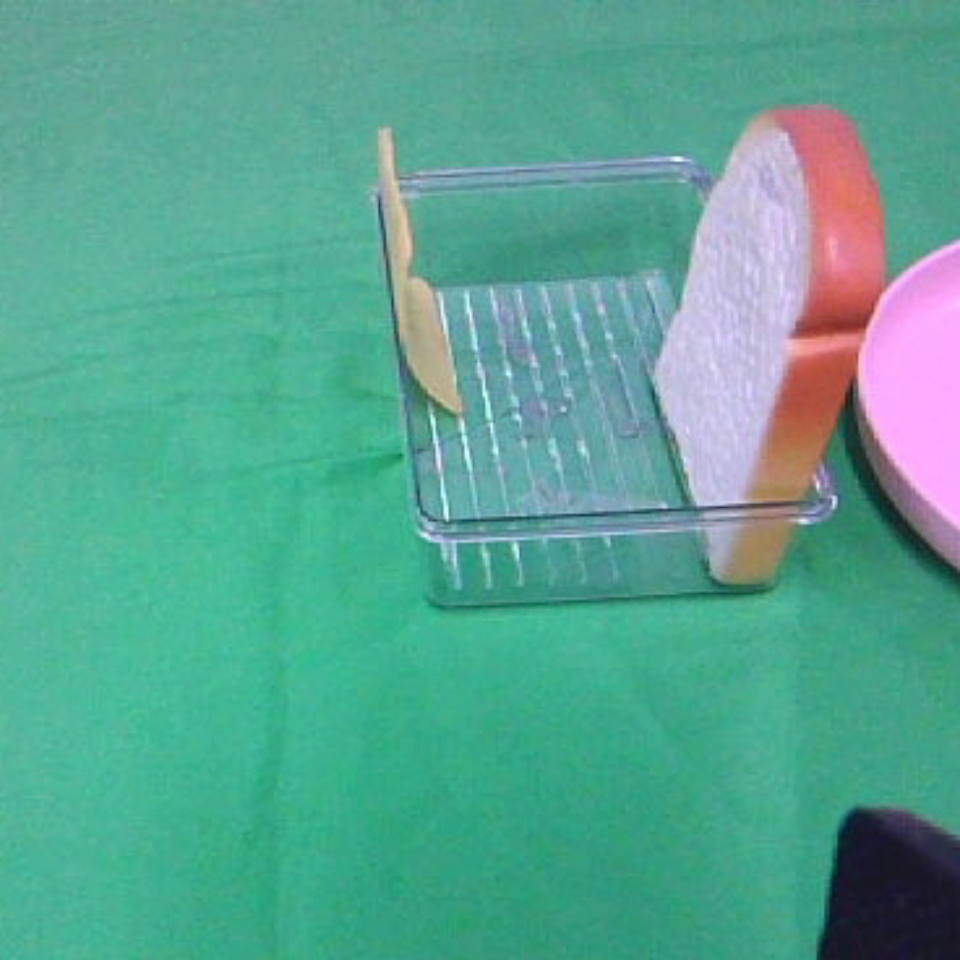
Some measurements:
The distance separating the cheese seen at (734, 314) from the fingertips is 339 mm.
